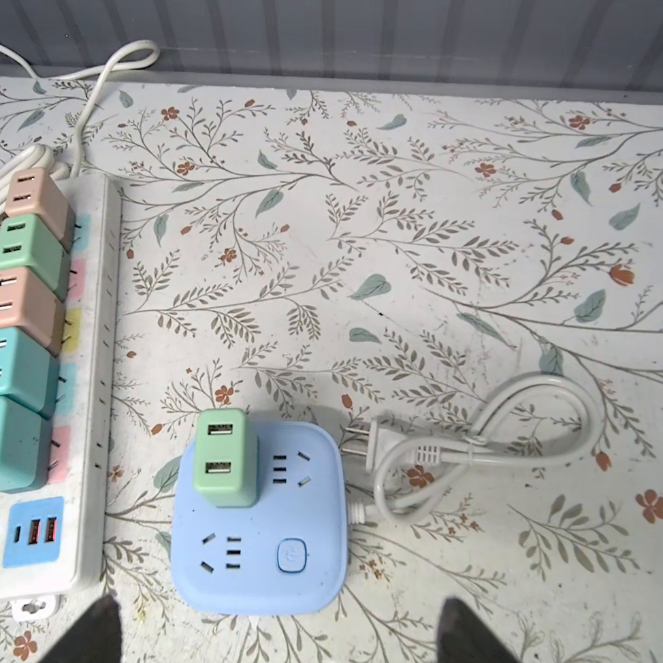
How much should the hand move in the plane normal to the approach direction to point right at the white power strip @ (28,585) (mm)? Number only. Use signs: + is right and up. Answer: -136, -131
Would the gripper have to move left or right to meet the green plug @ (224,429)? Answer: left
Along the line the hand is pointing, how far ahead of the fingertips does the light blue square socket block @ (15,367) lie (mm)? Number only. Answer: 175
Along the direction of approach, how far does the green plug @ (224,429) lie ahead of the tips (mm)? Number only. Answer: 131
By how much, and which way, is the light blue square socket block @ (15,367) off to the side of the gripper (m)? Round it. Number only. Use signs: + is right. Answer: -0.15
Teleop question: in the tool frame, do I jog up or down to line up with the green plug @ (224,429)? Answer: down
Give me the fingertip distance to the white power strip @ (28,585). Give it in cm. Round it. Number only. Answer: 22
